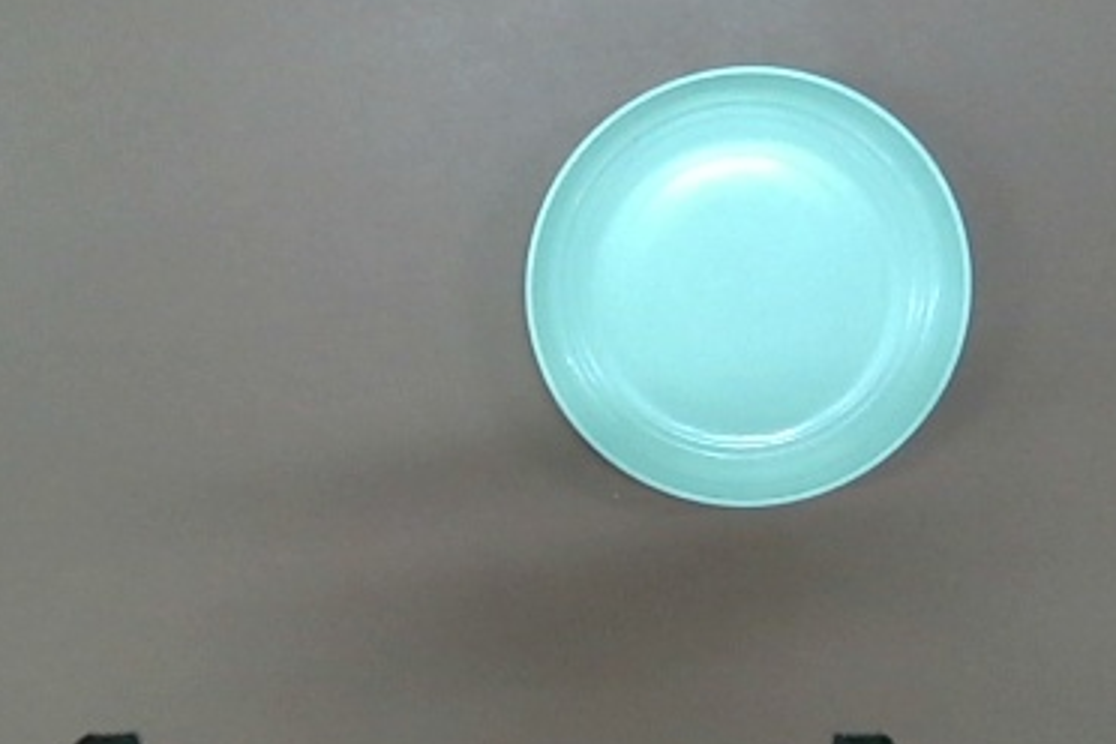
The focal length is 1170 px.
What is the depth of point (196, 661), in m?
0.57
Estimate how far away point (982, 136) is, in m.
0.53
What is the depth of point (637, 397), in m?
0.54
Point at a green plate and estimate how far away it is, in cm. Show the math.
Location: (751, 274)
Edge pixels: (526, 286), (970, 286)
Size in pixels = 970 - 526 = 444 px
Real size ≈ 19.7 cm
Depth = focal length × real size / size in pixels = 1170 × 19.7 / 444 = 51.9 cm
